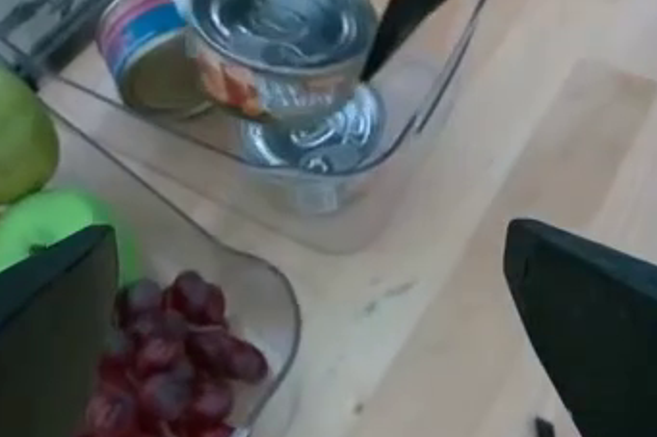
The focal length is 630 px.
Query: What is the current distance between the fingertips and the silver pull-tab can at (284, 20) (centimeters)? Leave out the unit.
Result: 18.6
